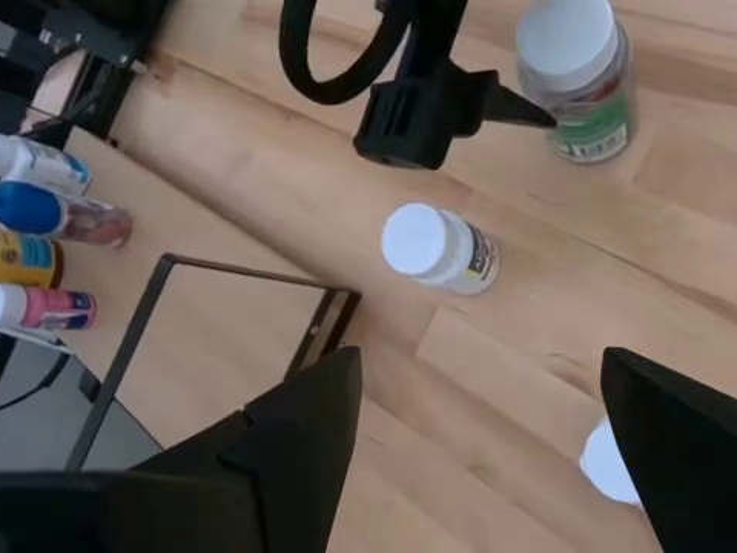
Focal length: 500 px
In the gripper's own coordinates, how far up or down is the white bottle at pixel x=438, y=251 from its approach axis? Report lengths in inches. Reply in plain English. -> You'd move 1.2 inches down.
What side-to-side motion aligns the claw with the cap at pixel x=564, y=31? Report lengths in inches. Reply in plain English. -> Close to 2.1 inches to the right.
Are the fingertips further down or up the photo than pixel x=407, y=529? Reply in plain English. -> In the photo, the fingertips appear further up.
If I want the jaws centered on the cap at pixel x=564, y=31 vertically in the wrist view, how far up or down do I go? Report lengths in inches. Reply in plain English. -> Approximately 3.4 inches up.
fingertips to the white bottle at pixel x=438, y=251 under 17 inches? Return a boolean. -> true
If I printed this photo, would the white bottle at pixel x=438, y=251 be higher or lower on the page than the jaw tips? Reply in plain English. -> In the photo, the white bottle at pixel x=438, y=251 appears higher than the jaw tips.
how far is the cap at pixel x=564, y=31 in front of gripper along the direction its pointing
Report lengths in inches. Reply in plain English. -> 7.3 inches in the pointing direction.
